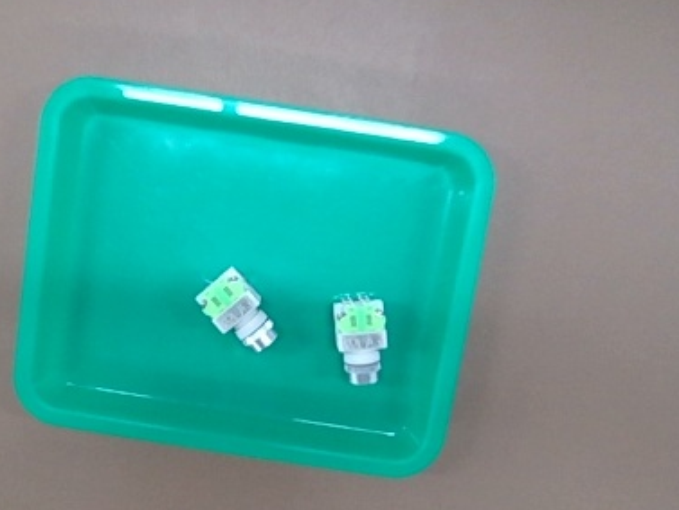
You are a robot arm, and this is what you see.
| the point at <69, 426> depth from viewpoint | 513 millimetres. |
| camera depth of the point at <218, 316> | 512 millimetres. |
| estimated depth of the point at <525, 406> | 573 millimetres. |
